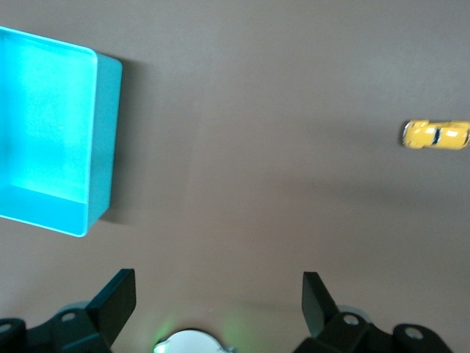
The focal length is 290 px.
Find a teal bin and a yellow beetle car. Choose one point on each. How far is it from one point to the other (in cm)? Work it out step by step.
Teal bin: pixel (61, 87), depth ≈ 53.2 cm
Yellow beetle car: pixel (448, 135), depth ≈ 47.1 cm
Offset in the image plane ≈ 69.2 cm
Depth offset = 53.2 - 47.1 = 6.1 cm
Total distance = sqrt(offset in the image plane^2 + depth offset^2) = sqrt(69.2^2 + 6.1^2) = 69.5 cm
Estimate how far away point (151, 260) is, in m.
0.635
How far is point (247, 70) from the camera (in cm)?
49.7
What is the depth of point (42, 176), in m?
0.593
